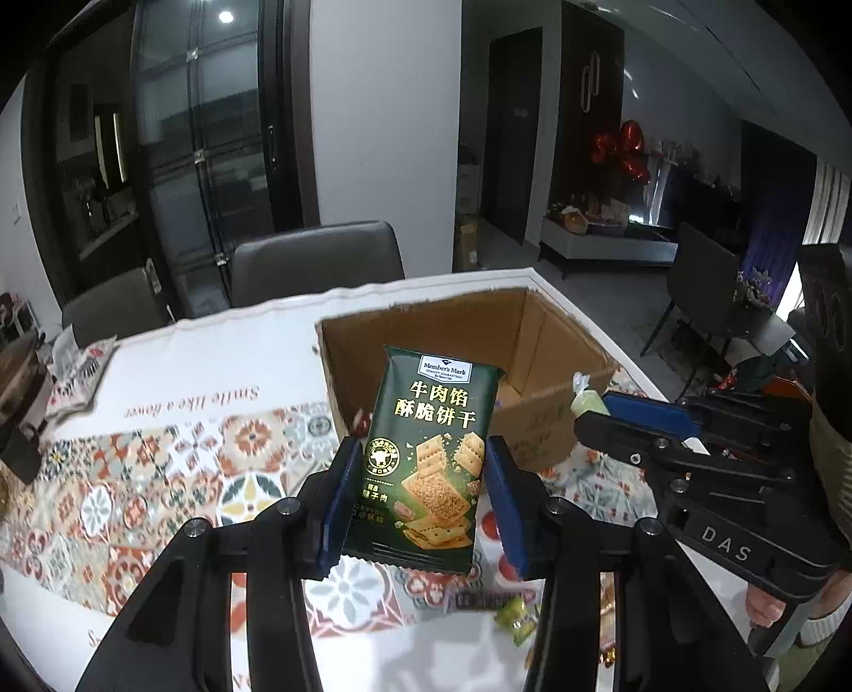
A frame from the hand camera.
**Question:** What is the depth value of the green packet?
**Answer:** 12 cm

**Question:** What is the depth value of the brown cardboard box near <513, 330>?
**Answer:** 38 cm

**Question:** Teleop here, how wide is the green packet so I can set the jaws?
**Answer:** 4 cm

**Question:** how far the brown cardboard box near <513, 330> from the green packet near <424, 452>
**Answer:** 29 cm

